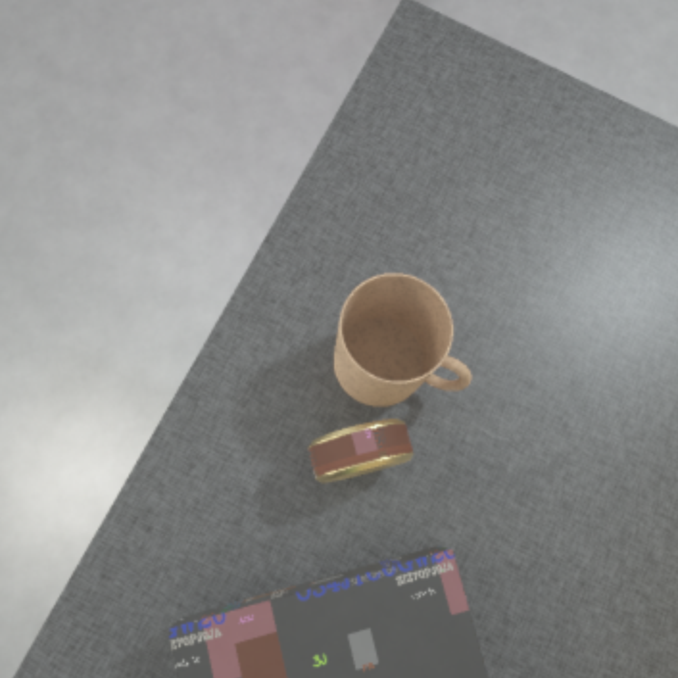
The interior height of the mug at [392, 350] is 11 cm.
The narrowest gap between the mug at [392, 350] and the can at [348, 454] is 2 cm.
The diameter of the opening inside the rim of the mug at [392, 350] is 9 cm.
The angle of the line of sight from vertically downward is 16°.
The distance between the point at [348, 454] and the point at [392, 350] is 14 cm.
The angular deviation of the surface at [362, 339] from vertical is 90°.
